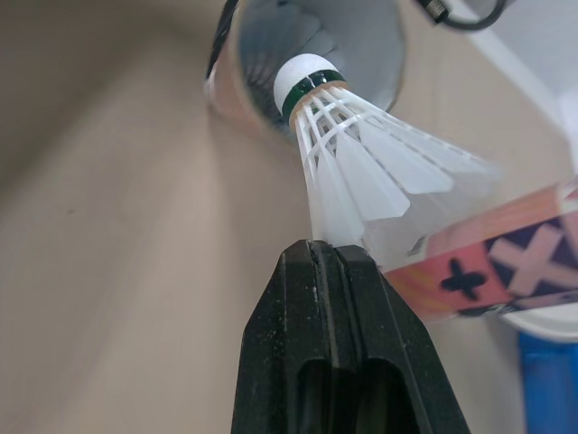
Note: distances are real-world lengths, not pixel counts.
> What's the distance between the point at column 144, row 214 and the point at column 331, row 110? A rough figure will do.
About 13 centimeters.
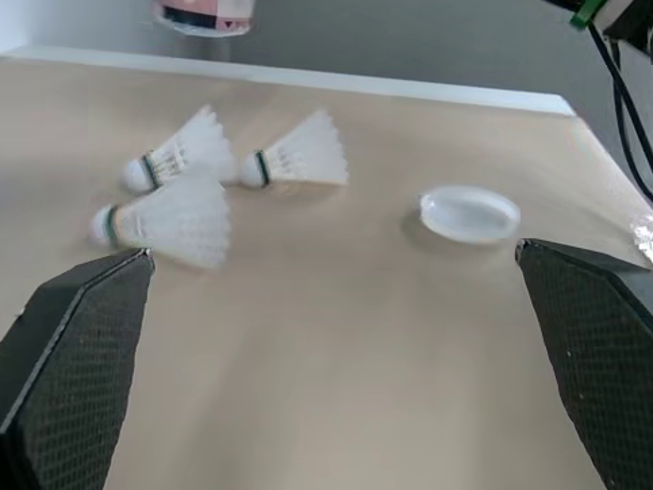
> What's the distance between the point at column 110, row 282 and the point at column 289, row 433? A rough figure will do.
About 15 centimeters.
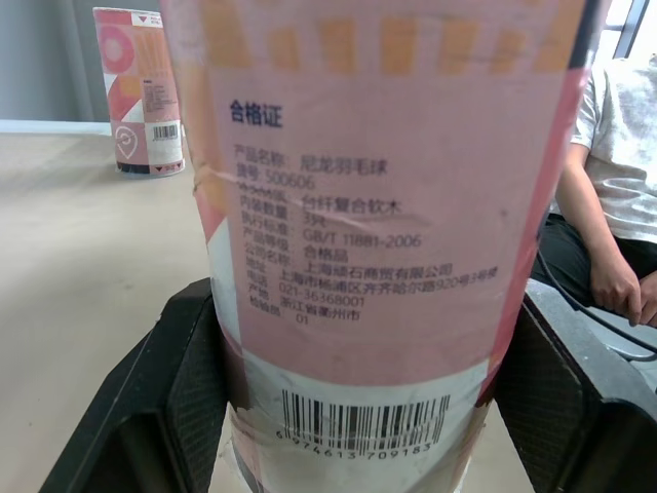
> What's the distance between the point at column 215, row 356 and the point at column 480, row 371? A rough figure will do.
About 5 centimeters.
